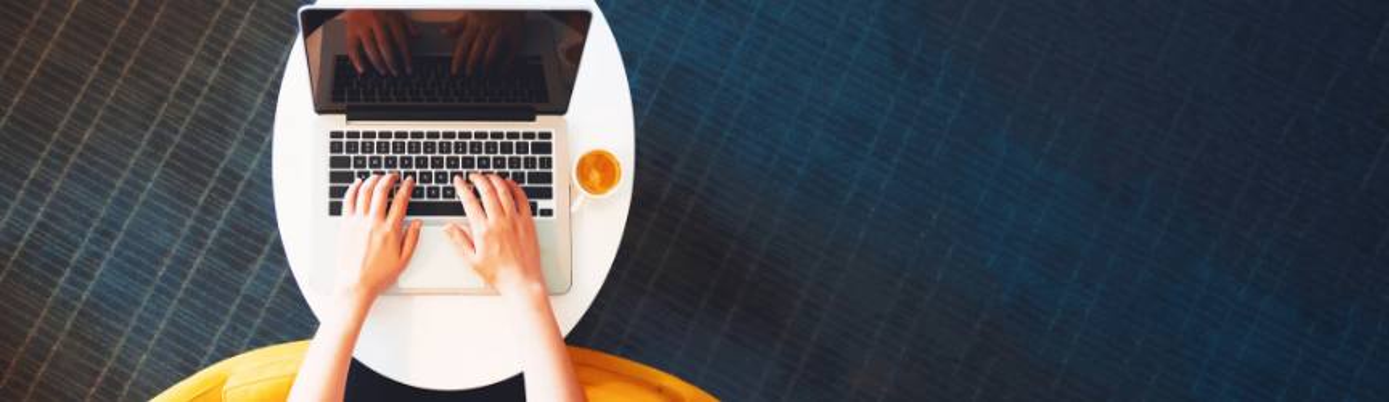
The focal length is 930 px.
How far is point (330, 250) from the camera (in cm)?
113.8
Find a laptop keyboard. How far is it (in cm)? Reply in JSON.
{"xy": [441, 164], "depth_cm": 114.1}
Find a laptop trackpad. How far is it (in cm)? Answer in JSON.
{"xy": [438, 266], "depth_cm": 113.6}
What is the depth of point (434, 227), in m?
1.14
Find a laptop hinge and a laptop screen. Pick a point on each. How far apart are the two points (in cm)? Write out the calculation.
Laptop hinge: at (439, 113), depth ~ 111.6 cm
Laptop screen: at (444, 57), depth ~ 101.9 cm
Gap across the image ~ 6.1 cm
Depth gap = 111.6 - 101.9 = 9.7 cm
Total distance = sqrt(gap across the image**2 + depth gap**2) = sqrt(6.1**2 + 9.7**2) = 11.5 cm
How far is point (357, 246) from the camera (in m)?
1.10
